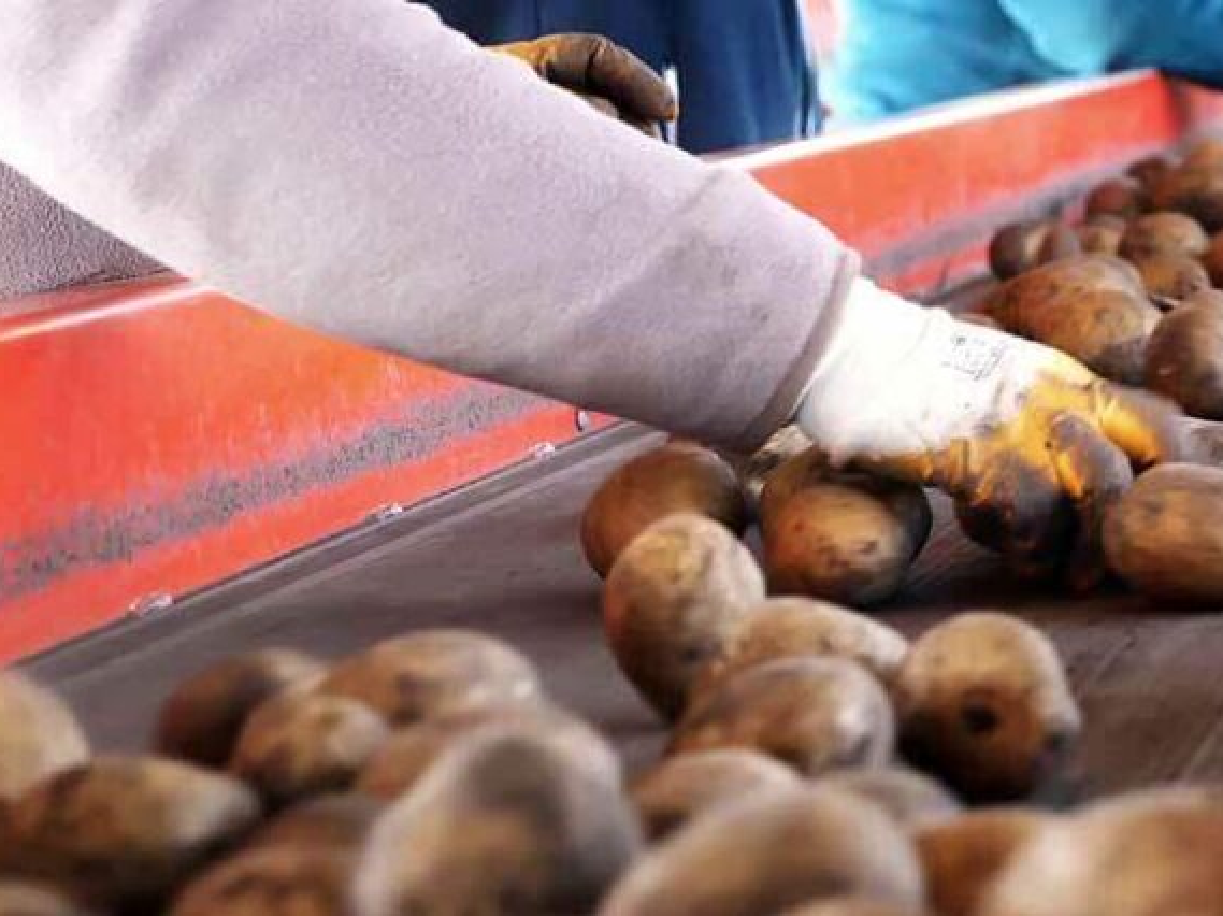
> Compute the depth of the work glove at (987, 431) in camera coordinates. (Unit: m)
1.68 meters.
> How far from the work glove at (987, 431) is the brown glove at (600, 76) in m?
0.37 meters.
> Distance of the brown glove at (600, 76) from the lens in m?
1.92 meters.
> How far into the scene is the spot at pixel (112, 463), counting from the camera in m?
1.72 meters.
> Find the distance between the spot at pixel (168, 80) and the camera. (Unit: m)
1.54 meters.
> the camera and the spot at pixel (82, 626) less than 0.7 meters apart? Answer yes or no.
No.
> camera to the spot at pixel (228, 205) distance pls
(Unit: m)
1.56 meters.
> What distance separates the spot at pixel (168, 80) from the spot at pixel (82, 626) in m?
0.28 meters.
